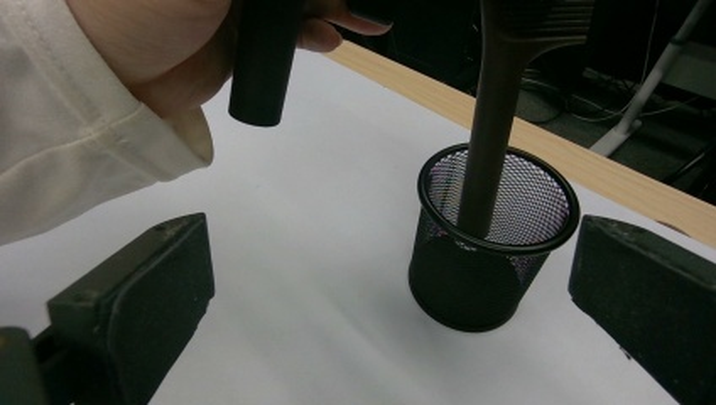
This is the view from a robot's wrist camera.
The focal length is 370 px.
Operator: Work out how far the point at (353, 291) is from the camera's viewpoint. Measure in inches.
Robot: about 10.9 in
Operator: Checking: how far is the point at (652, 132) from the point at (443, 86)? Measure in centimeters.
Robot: about 153.9 cm
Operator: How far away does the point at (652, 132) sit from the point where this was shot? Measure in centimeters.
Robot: about 155.7 cm
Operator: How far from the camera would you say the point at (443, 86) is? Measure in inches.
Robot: about 21.1 in
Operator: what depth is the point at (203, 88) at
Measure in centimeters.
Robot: about 14.9 cm
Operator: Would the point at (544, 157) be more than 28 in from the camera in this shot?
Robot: no
